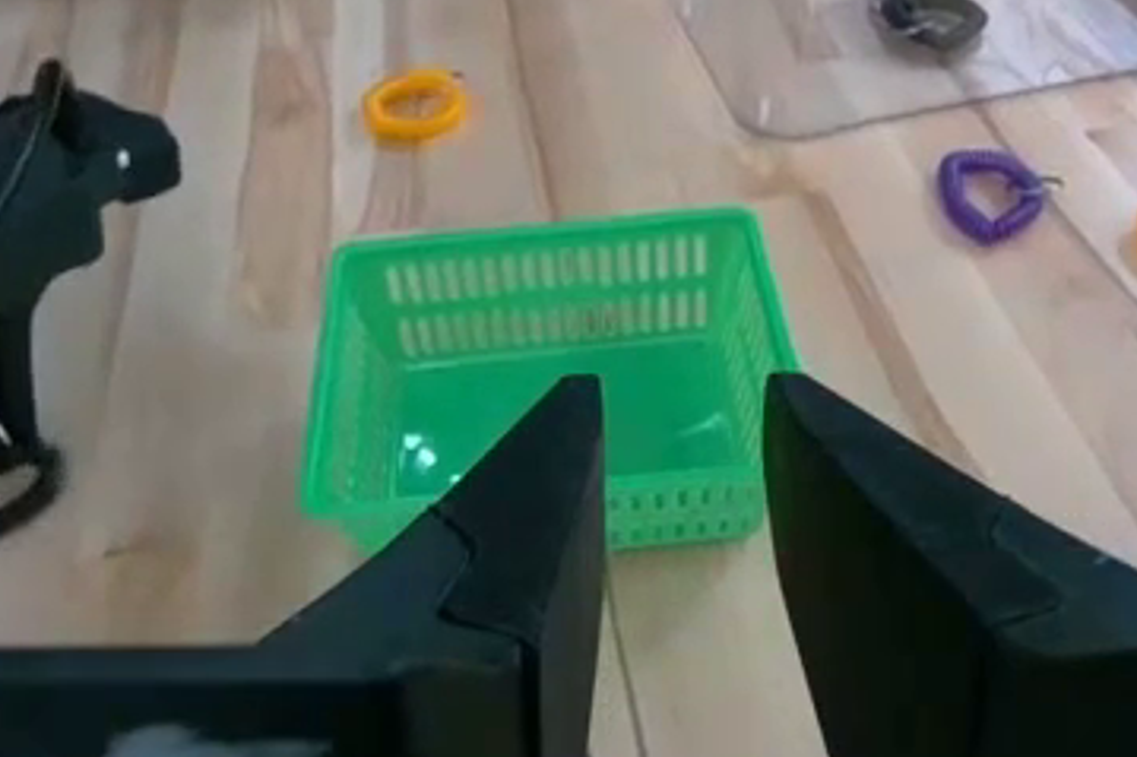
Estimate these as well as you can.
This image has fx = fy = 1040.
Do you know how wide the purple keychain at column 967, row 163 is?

4.5 cm

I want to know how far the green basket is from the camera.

39.0 cm

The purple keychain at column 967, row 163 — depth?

46.6 cm

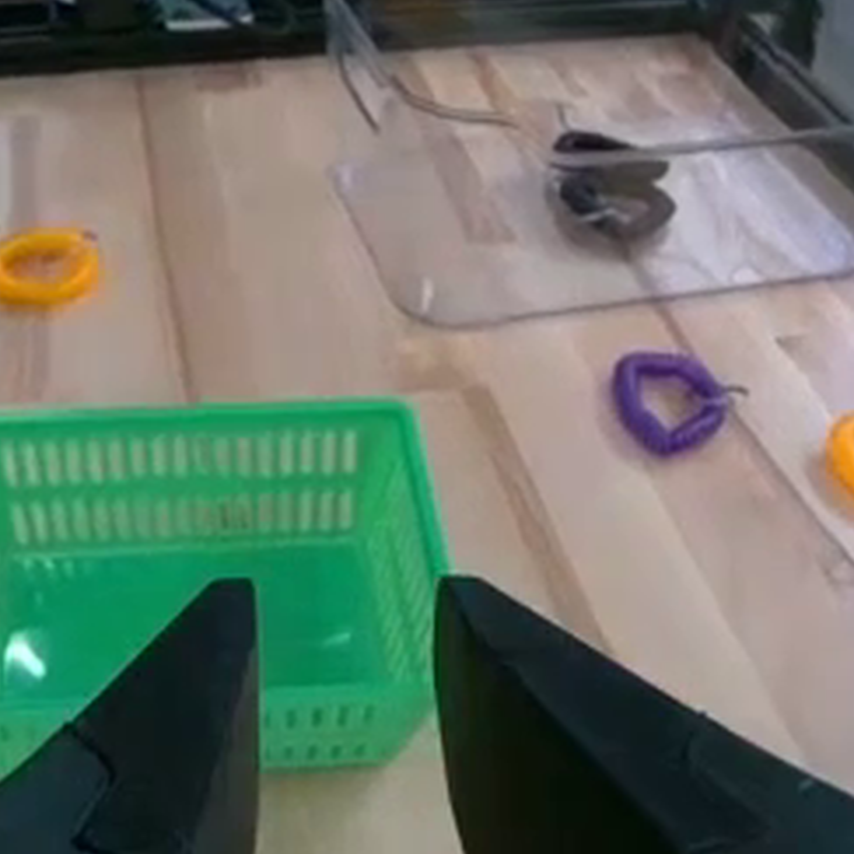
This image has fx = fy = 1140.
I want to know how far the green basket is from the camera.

38.7 cm

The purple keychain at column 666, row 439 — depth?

43.8 cm

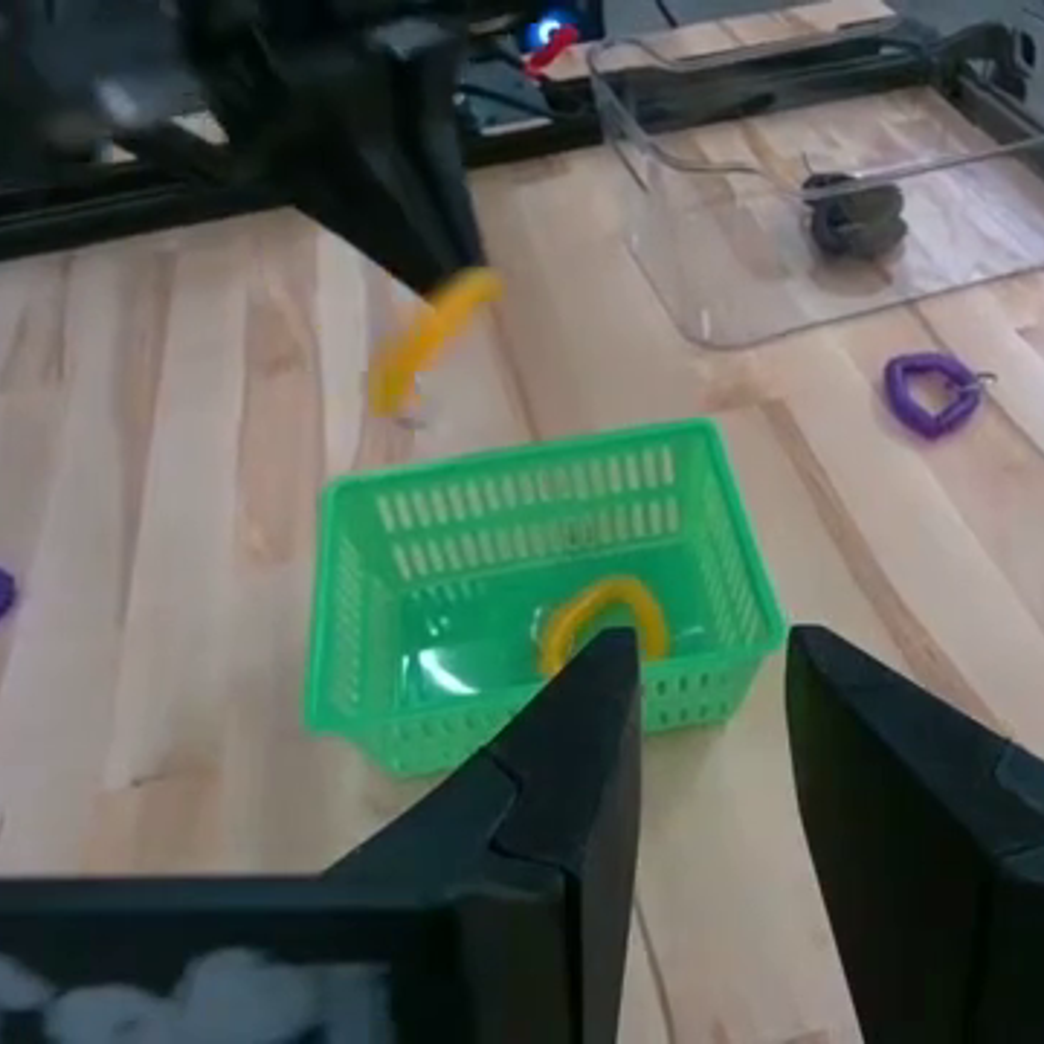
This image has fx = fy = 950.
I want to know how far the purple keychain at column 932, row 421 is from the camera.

43.6 cm

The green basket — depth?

38.2 cm

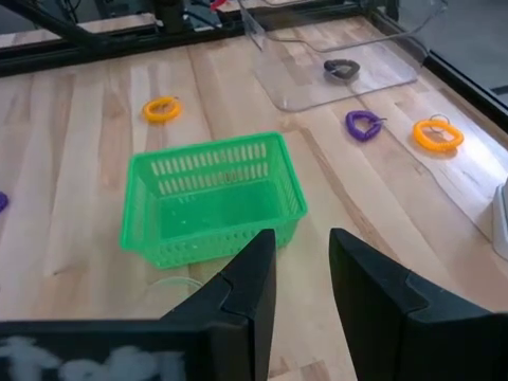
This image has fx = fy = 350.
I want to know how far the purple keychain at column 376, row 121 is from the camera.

44.5 cm

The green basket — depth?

37.5 cm

